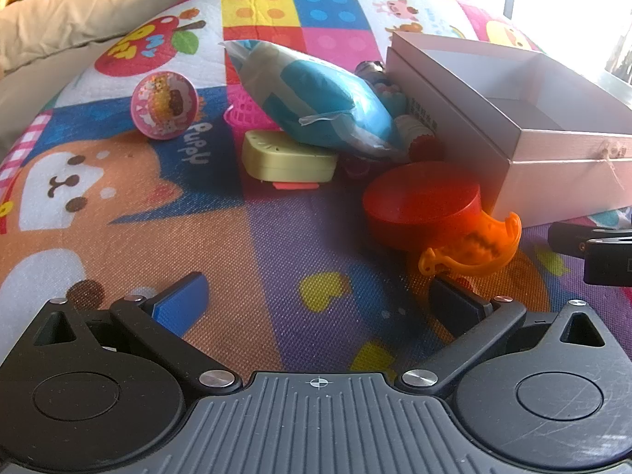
For the yellow-green case at pixel x=287, y=163 to end up at the orange pumpkin-shaped shell, does it shift right or left?
Options: right | left
right
left or right: which way does the yellow-green case at pixel x=287, y=163 go to reach the red round tin at pixel x=423, y=205?
Options: left | right
right
Is the red round tin at pixel x=423, y=205 supposed to come closer to the camera or go farther from the camera to get to the pink patterned ball?
Options: closer | farther
farther
Is the yellow-green case at pixel x=287, y=163 too big across to fit between gripper fingers set to 4 cm?
Options: Yes | No
No
Which vertical direction in the frame gets the pink patterned ball over to the red round tin at pixel x=423, y=205?
Options: up | down
down
